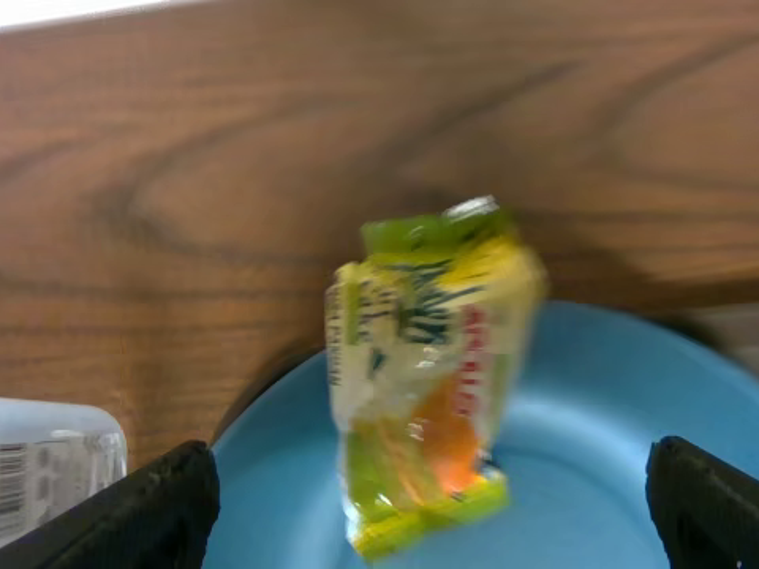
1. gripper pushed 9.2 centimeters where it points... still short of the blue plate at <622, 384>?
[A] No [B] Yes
[A] No
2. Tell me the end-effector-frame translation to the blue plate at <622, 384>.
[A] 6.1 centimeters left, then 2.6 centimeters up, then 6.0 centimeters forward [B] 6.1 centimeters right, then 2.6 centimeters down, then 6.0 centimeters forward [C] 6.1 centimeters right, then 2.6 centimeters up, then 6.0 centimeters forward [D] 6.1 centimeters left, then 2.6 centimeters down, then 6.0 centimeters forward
[B] 6.1 centimeters right, then 2.6 centimeters down, then 6.0 centimeters forward
